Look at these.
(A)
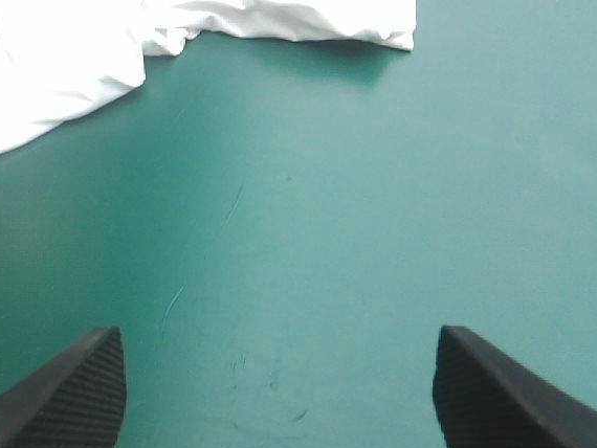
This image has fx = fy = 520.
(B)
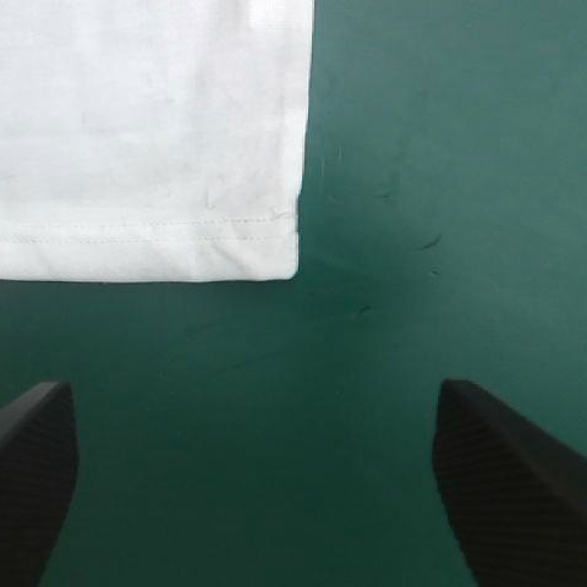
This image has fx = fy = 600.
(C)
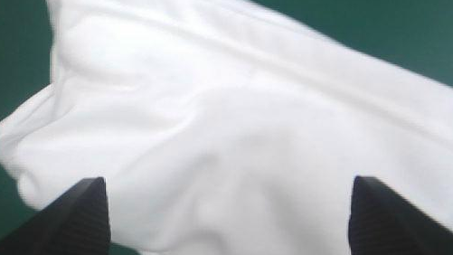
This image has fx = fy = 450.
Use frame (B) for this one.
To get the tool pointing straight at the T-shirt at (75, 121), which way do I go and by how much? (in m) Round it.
0.06 m to the left, 0.04 m up
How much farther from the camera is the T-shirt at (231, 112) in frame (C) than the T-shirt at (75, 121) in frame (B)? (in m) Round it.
0.04 m
